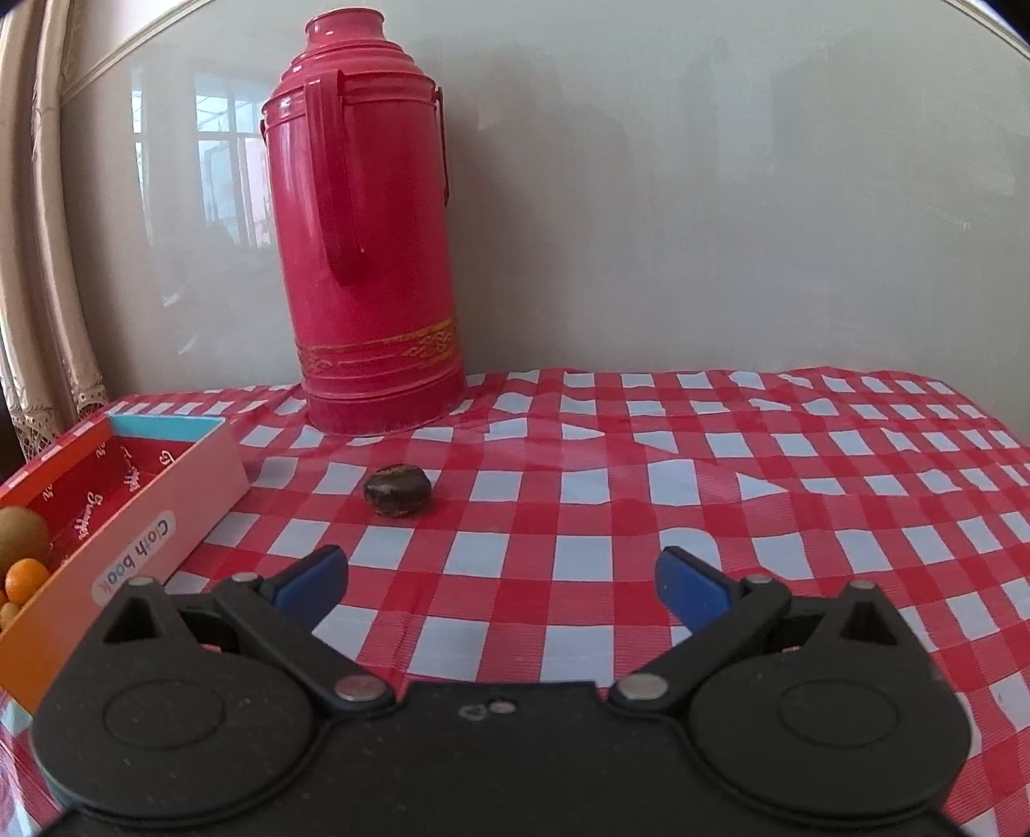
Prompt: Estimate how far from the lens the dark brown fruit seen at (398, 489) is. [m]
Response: 0.270m.

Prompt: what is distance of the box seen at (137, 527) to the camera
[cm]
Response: 20.7cm.

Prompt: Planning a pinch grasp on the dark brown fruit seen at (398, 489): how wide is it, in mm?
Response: 40mm.

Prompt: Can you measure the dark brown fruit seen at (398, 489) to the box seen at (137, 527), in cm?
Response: 15.9cm.

